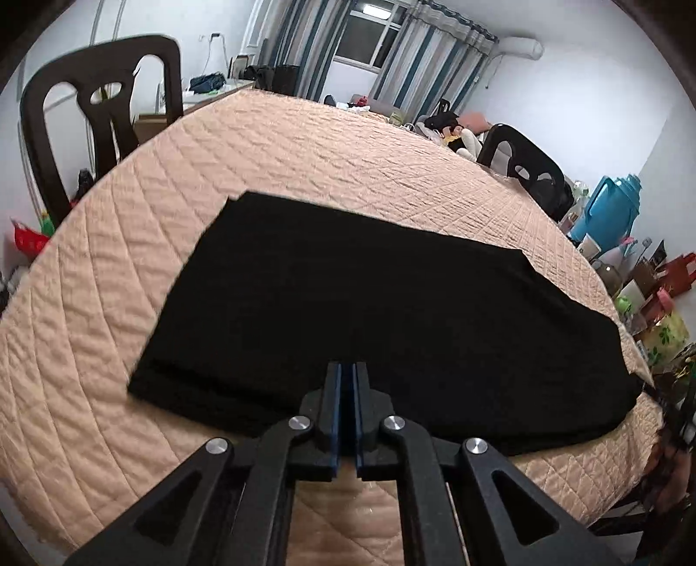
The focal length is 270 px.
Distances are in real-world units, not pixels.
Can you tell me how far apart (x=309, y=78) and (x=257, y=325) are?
4.247 meters

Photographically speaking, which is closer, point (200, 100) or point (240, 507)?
point (240, 507)

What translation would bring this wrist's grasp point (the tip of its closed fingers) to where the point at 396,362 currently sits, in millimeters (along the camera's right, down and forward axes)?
(29, 0, 13)

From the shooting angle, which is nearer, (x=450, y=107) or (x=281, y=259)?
(x=281, y=259)

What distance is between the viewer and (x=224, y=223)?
0.562 feet

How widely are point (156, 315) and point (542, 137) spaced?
3.392 metres

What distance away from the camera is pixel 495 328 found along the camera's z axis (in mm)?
189

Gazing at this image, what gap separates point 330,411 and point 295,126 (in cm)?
41.8

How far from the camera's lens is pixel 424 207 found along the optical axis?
0.290 meters

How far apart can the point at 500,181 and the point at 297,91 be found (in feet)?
12.448

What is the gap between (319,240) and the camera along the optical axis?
0.617 ft

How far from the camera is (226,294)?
0.449ft

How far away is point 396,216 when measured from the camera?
0.254 m

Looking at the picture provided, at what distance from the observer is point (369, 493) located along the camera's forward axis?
0.334 feet

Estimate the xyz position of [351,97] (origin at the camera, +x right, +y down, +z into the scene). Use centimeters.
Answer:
(11.0, -307.6, 321.1)

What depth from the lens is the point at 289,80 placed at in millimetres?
2683

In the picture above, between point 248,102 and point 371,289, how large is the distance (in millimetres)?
490

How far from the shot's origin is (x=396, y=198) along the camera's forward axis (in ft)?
0.921

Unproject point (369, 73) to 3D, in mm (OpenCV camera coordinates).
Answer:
(373, -3369, 2905)

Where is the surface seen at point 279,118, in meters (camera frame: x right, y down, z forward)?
(-0.106, -0.300, 0.360)

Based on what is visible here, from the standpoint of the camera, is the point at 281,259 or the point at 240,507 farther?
the point at 281,259

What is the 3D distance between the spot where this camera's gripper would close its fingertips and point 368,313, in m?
0.042

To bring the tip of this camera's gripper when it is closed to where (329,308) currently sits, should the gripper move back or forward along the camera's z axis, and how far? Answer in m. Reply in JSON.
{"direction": "forward", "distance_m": 0.022}

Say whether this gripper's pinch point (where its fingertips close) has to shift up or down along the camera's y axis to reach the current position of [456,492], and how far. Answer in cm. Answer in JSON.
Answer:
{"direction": "down", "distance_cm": 2.1}

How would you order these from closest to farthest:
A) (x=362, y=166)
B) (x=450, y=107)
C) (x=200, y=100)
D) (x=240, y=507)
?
(x=240, y=507)
(x=362, y=166)
(x=200, y=100)
(x=450, y=107)

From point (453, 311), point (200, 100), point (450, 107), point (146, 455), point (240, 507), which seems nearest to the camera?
point (240, 507)
